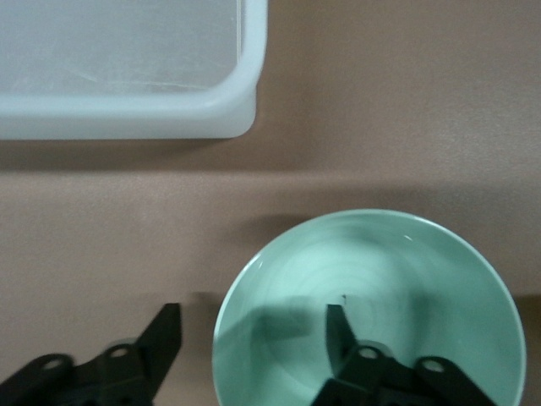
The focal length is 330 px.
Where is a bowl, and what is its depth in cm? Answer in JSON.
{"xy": [397, 280], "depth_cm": 16.7}
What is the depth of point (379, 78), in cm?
16.2
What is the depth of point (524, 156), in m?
0.16
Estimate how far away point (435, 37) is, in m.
0.16
